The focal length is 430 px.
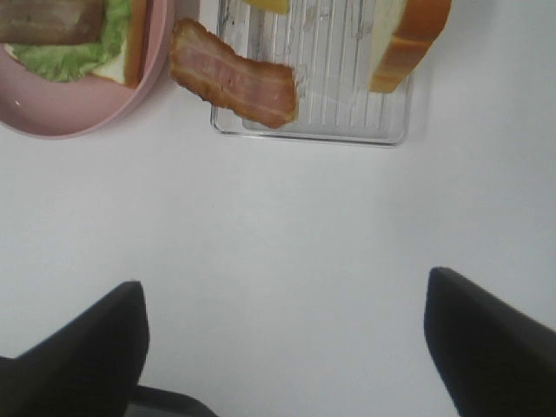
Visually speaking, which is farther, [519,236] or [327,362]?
[327,362]

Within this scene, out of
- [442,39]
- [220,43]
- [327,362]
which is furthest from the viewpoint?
[327,362]

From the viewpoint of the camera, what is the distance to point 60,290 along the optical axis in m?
0.397

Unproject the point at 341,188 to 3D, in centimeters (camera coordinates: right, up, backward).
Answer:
(4.9, 0.4, -33.5)

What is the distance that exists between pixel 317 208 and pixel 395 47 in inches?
5.81

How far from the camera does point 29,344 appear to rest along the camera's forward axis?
1.344ft

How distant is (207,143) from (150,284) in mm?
132

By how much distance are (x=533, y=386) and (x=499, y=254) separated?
266mm

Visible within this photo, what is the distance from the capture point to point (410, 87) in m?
0.320

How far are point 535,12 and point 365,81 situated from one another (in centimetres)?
12.1

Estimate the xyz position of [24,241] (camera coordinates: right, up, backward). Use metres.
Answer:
(-0.232, -0.045, -0.402)

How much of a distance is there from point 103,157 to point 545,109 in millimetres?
344

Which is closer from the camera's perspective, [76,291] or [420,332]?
[420,332]

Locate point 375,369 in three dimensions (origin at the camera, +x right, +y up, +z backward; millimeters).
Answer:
(75, -137, -338)

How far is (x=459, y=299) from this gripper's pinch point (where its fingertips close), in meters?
0.046

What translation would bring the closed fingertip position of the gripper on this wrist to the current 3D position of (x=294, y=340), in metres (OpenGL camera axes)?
(0.013, -0.088, -0.231)

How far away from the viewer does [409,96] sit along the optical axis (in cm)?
32.0

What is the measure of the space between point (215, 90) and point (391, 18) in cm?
12.3

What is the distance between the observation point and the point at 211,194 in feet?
1.178

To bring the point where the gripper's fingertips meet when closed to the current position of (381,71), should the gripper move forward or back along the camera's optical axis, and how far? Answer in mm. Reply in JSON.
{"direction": "forward", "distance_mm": 143}

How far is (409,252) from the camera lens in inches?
12.86

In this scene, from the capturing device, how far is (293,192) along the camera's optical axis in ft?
1.127

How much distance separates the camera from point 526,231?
308 millimetres

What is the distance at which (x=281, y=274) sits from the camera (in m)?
0.350

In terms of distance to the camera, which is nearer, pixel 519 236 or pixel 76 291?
pixel 519 236

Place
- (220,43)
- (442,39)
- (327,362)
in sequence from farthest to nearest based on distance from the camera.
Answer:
(327,362) → (442,39) → (220,43)

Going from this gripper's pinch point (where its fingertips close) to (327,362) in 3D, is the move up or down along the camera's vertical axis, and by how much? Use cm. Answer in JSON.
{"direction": "down", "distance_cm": 10.3}
